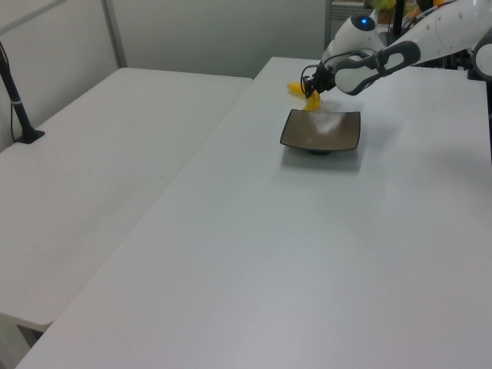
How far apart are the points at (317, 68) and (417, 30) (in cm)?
39.4
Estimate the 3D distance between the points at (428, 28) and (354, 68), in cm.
21.0
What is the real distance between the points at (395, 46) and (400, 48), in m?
0.016
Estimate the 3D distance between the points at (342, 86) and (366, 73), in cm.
8.2
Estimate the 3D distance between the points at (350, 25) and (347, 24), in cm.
1.1
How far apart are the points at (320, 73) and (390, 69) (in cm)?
31.4
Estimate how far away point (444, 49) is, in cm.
108.9
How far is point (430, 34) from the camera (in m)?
1.086
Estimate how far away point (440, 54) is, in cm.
111.1
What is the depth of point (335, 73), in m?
1.284
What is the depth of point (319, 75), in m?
1.455
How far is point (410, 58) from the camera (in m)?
1.124
